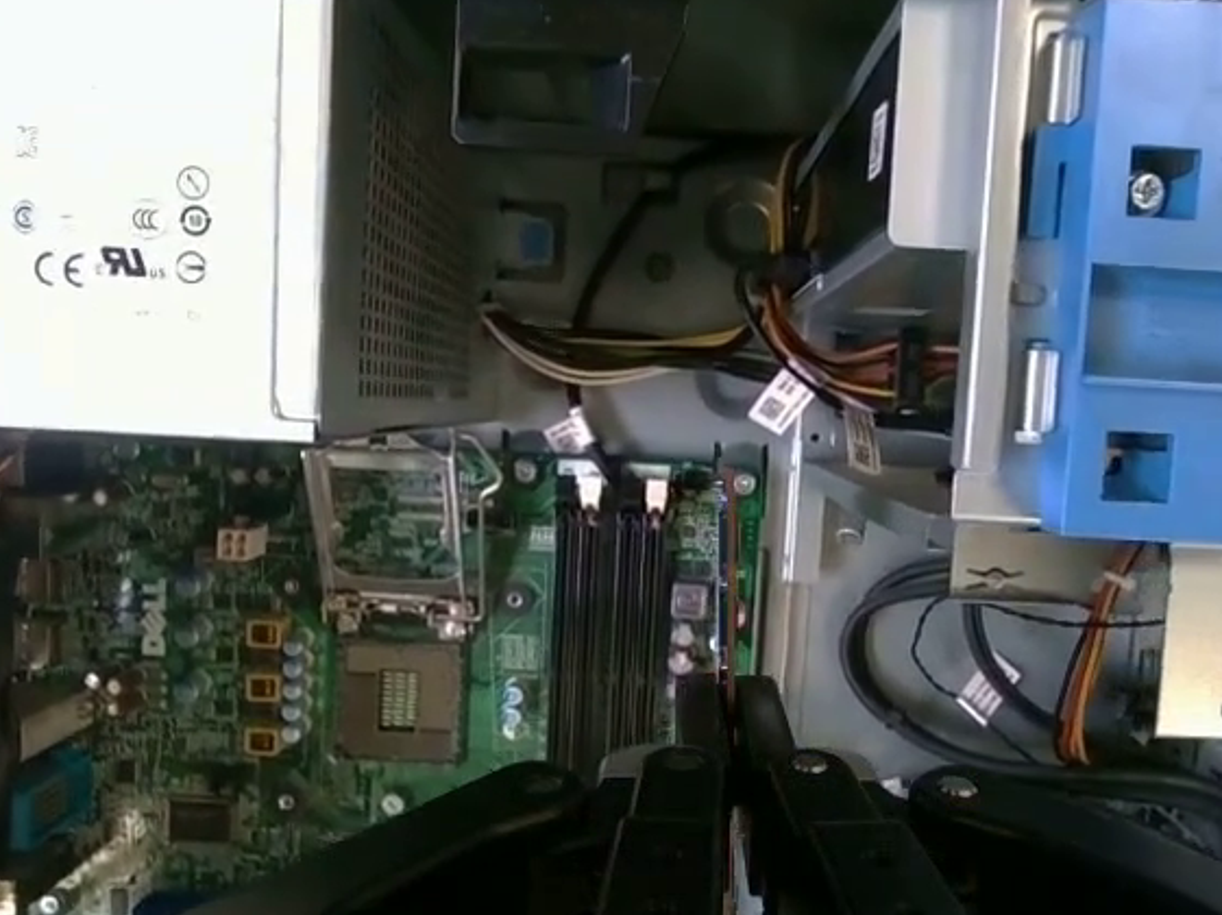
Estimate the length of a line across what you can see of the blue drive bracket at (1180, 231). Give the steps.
Real size ≈ 8.1 cm
Edges: (1152, 539), (1202, 1)
Apparent size = sqrt((1202 - 1152)^2 + (539 - 1)^2) = 540 px
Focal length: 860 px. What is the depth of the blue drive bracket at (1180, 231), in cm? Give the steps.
Depth = focal length * real size / apparent size = 860 * 8.1 / 540 = 12.9 cm
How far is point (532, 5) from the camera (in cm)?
13.7
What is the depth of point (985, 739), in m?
0.30
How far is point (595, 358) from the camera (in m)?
0.28
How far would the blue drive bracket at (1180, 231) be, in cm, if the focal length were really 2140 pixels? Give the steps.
Depth = focal length * real size / apparent size = 2140 * 8.1 / 540 = 32.1 cm
